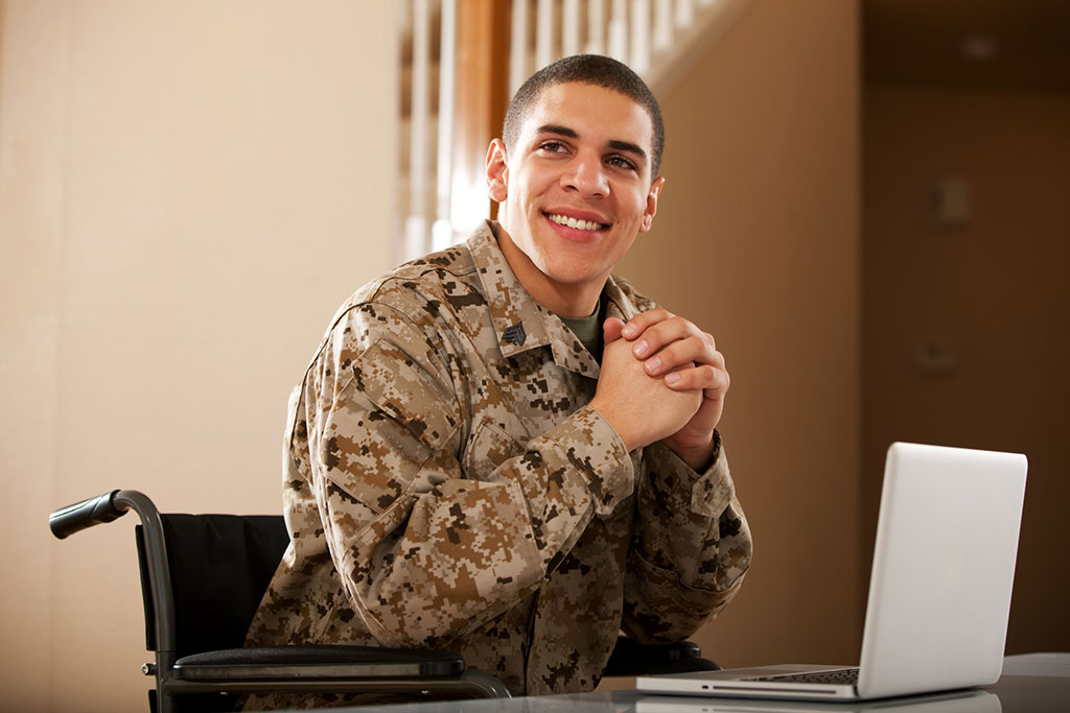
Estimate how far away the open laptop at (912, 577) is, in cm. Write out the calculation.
Opposite edges: (637, 680), (999, 678)
Actual span ≈ 36.7 cm
Span in the image = √((999 − 637)² + (680 − 678)²) = 362 px
Focal length ≈ 2320 px
Depth = focal length × actual span / span in the image = 2320 × 36.7 / 362 = 235.2 cm
